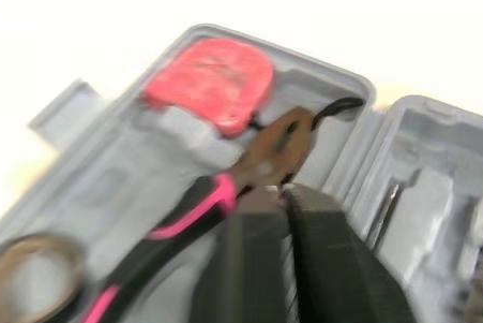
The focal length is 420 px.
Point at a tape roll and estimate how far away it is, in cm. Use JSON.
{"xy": [29, 280], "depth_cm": 17.5}
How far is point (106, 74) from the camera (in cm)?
26.0
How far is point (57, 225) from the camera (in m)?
0.19
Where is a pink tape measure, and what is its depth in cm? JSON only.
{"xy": [211, 83], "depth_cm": 22.7}
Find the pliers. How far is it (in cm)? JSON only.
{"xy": [222, 193], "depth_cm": 18.9}
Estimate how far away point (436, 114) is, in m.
0.21
